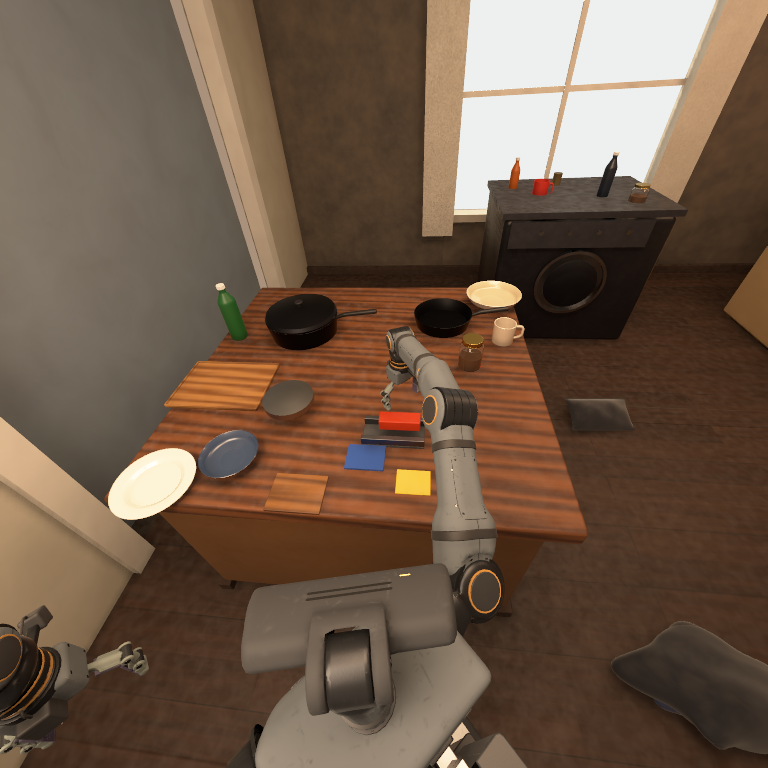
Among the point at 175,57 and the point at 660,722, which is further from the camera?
the point at 175,57

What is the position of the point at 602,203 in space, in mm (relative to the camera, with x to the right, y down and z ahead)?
(1458, -1204, 2327)

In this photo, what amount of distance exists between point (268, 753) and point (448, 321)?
1.475 m

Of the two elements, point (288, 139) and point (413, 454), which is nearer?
point (413, 454)

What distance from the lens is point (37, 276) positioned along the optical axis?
138.2 centimetres

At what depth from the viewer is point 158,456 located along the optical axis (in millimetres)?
1110

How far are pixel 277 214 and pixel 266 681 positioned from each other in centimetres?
332.0

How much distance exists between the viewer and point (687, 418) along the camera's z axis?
2219mm

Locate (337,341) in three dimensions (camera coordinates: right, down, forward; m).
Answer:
(-0.207, -0.189, 1.554)

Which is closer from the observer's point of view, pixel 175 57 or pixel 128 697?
pixel 128 697

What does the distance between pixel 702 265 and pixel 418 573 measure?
473.9cm

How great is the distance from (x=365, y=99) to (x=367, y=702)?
12.478ft

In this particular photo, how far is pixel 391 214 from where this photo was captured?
3.578 meters

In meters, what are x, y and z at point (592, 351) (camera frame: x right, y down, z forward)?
(1.650, -0.257, 2.761)

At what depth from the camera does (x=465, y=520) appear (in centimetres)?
57.5

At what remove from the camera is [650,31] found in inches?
99.85

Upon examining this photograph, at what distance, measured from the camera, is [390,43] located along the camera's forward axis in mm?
2727

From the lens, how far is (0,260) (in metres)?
1.260

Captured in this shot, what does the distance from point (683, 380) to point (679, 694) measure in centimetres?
200.6

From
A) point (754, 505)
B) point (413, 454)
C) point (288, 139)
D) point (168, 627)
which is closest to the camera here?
point (413, 454)

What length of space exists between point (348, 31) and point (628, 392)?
11.247 feet

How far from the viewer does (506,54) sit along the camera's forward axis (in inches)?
105.99

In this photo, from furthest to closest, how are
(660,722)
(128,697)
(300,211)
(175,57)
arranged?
(300,211)
(175,57)
(128,697)
(660,722)
